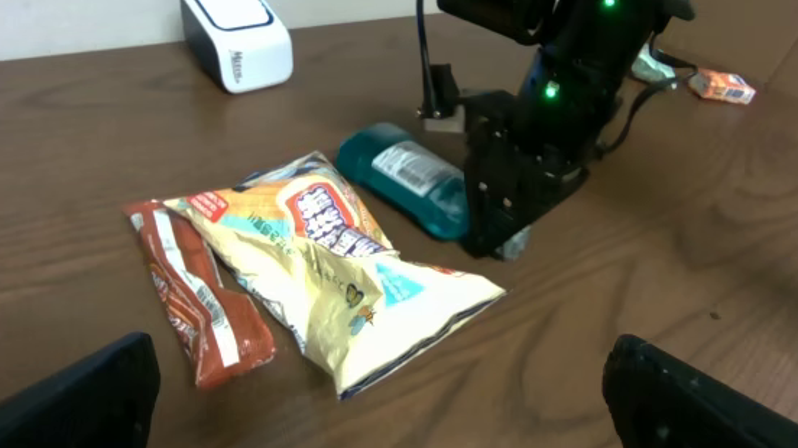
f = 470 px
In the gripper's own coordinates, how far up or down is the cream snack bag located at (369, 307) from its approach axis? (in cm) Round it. You'd move 9cm down.
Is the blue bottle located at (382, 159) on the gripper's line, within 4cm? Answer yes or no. No.
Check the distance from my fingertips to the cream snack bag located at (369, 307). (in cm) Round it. 15cm in a straight line.
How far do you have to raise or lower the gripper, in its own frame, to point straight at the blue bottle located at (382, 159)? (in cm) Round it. It's 8cm down.
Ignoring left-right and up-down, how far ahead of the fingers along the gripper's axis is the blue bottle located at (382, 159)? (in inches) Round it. About 12in.
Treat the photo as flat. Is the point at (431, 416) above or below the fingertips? The point at (431, 416) appears below the fingertips in the photo.
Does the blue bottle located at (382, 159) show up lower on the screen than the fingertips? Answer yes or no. No.
